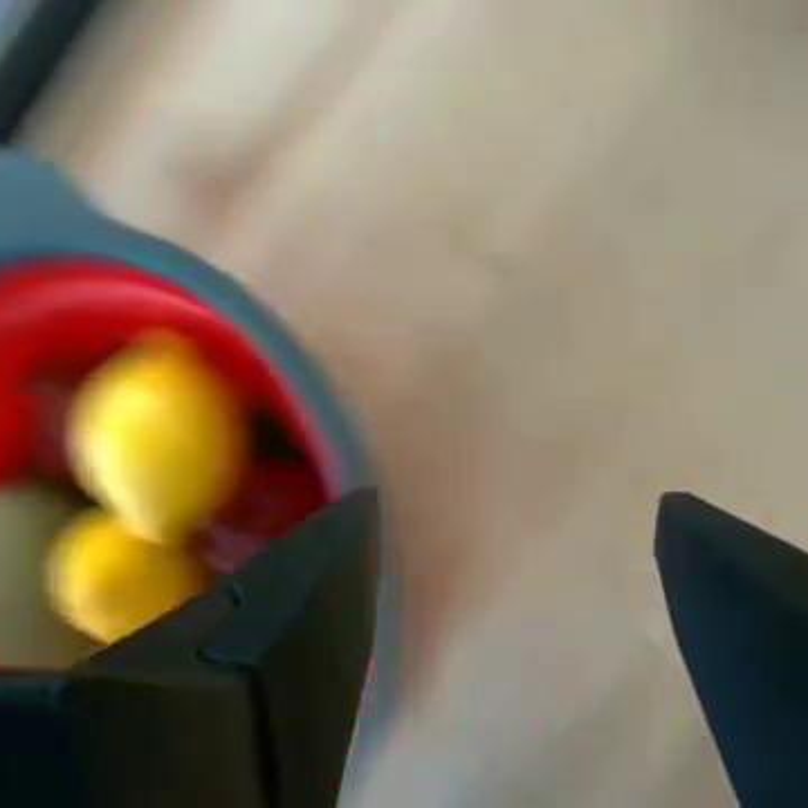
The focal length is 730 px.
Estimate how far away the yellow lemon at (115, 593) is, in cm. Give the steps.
Physical size: about 3.3 cm
Edges: (94, 638), (141, 541)
Apparent size = sqrt((141 - 94)^2 + (638 - 541)^2) = 108 px
Distance = focal length * physical size / apparent size = 730 * 3.3 / 108 = 22.3 cm
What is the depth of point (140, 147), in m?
0.28
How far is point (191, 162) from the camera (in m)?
0.28
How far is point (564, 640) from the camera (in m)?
0.25
